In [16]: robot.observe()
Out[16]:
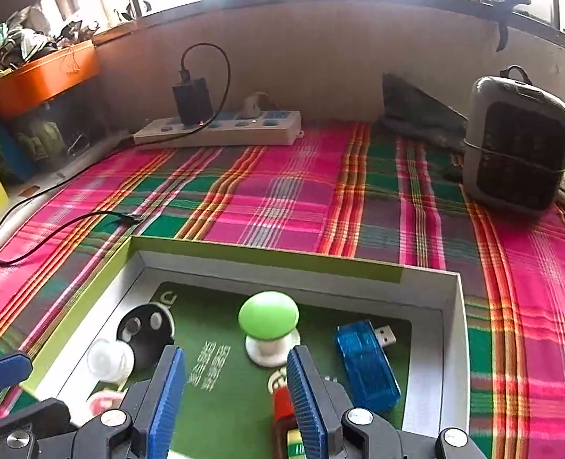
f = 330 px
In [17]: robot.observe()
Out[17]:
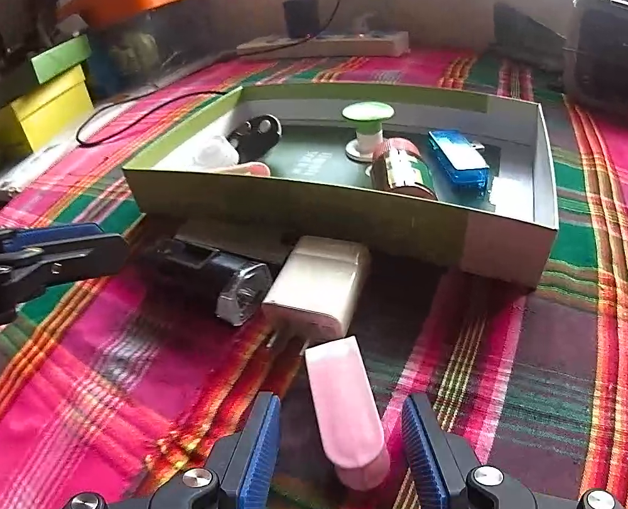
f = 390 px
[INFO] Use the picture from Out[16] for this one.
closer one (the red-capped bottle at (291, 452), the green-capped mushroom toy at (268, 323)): the red-capped bottle
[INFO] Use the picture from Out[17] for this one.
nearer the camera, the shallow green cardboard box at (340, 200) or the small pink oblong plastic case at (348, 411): the small pink oblong plastic case
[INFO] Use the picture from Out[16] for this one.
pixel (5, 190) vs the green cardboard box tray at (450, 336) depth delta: 29.0 centimetres
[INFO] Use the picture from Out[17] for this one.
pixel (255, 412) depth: 10.2 centimetres
